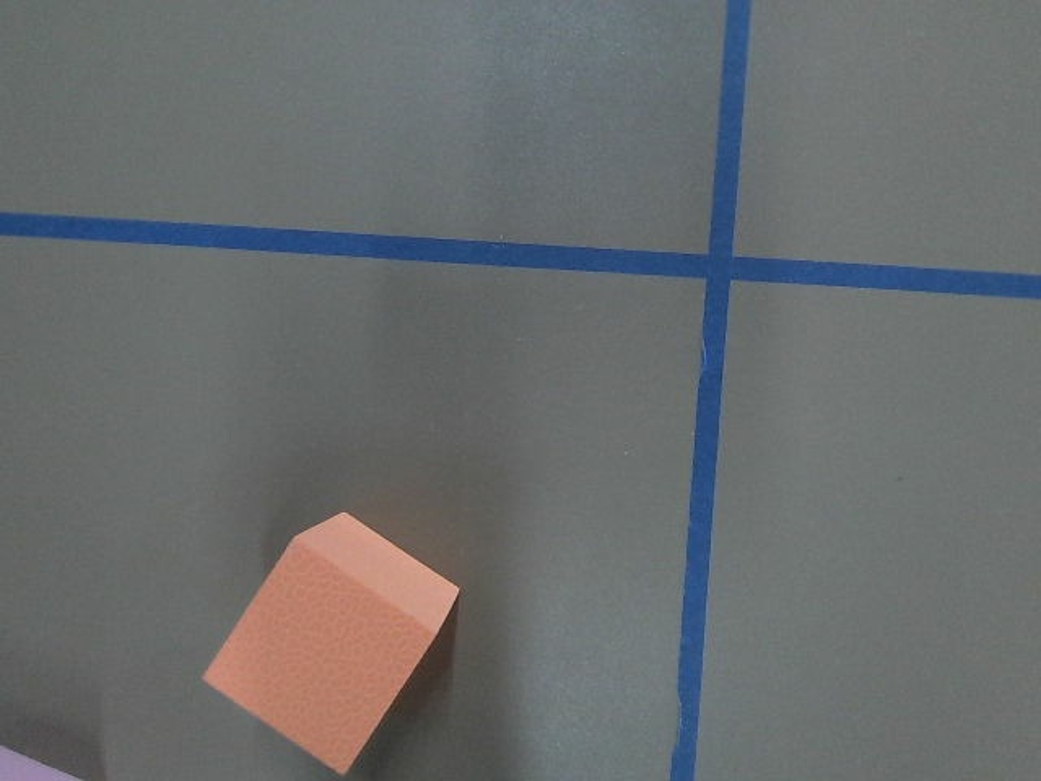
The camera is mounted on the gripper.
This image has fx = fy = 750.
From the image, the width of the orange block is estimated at 2 inches.
